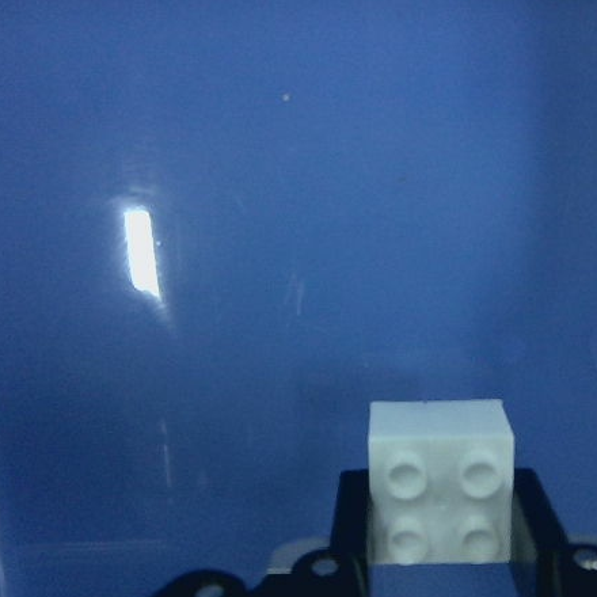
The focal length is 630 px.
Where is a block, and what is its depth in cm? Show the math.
Position in the image: (440, 453)
Edges: (440, 402), (442, 562)
Size in pixels = √((442 - 440)² + (562 - 402)²) = 160 px
Real size ≈ 3.6 cm
Distance from the camera = focal length × real size / size in pixels = 630 × 3.6 / 160 = 14.2 cm
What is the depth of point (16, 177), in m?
0.156
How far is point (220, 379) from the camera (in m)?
0.167
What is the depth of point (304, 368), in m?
0.168
